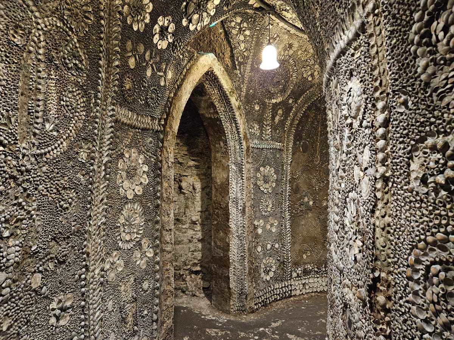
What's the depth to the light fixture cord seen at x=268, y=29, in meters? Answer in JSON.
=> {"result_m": 2.677}
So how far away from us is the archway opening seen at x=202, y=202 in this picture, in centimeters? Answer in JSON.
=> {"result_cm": 351.1}
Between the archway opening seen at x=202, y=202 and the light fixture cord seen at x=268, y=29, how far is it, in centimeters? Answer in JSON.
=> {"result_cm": 163.0}
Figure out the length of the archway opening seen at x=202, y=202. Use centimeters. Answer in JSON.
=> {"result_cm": 203.5}
